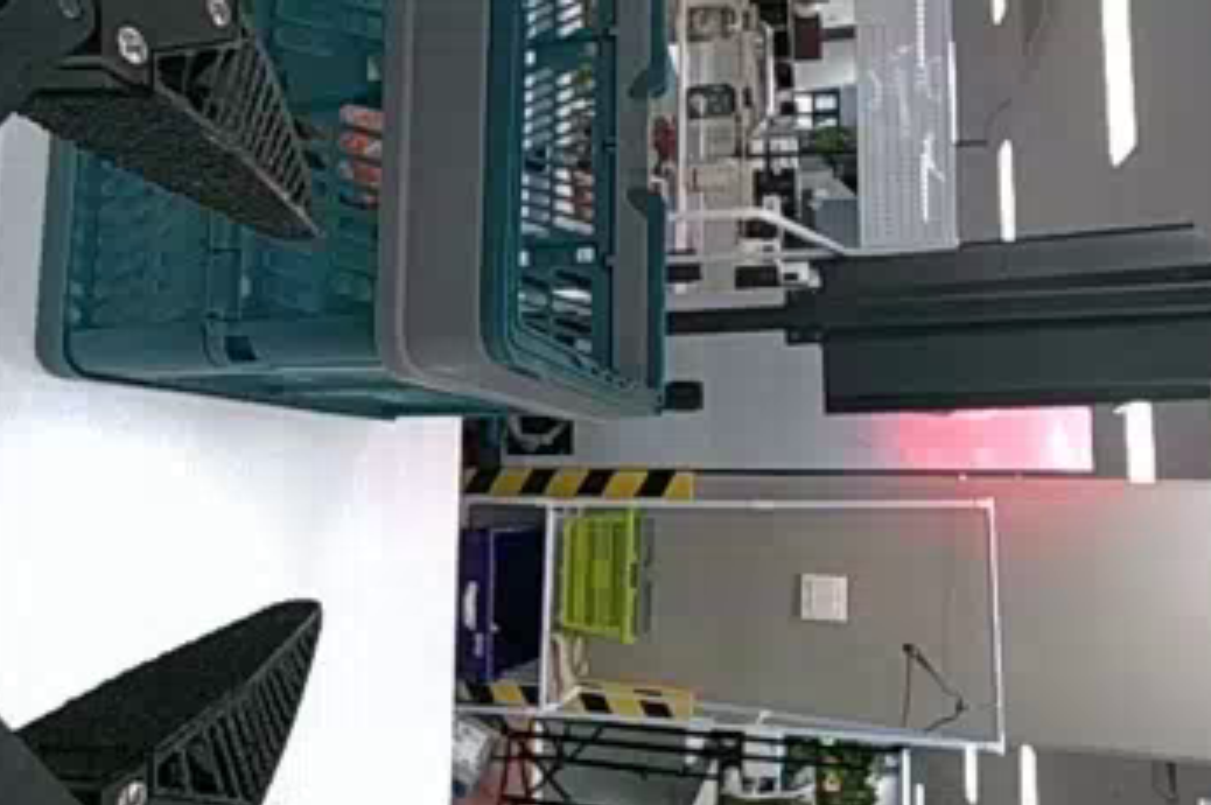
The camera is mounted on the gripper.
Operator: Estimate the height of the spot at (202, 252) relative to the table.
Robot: About 8.4 cm
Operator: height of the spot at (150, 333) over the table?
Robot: About 6.3 cm
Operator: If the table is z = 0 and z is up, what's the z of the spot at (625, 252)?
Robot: About 20.4 cm
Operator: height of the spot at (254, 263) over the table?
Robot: About 11.2 cm
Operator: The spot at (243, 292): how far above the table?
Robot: About 11.1 cm
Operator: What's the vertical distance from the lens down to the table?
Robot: About 36.4 cm
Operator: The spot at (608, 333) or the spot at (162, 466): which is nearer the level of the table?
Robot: The spot at (162, 466)
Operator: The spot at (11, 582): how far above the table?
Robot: About 0.0 cm
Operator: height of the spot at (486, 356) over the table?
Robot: About 22.9 cm
